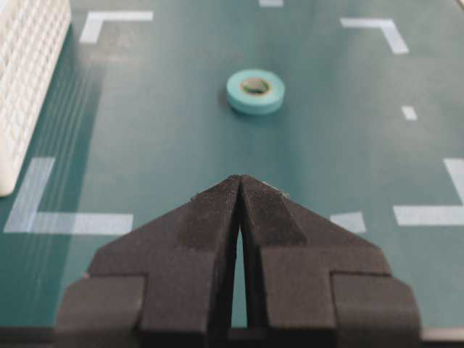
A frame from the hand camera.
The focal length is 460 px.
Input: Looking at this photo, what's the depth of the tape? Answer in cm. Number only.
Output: 42.9
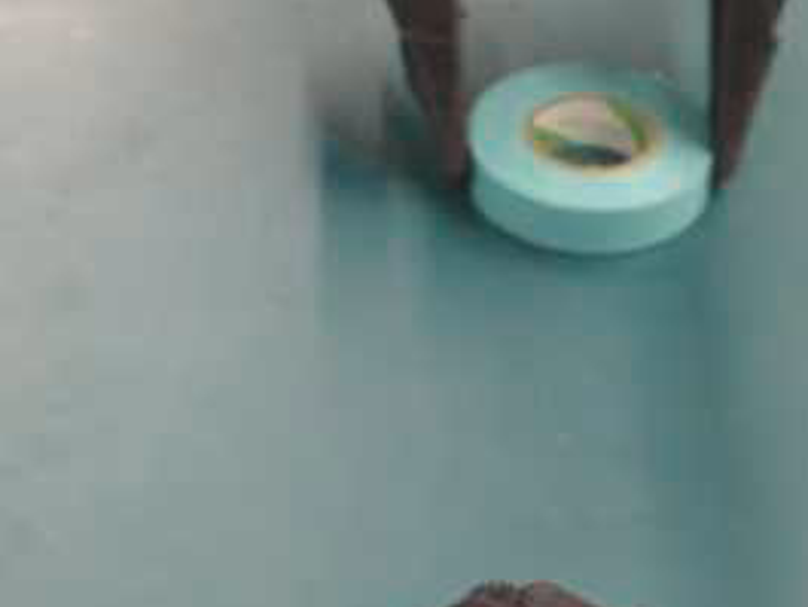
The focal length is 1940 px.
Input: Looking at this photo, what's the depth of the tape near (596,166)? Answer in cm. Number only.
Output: 41.6
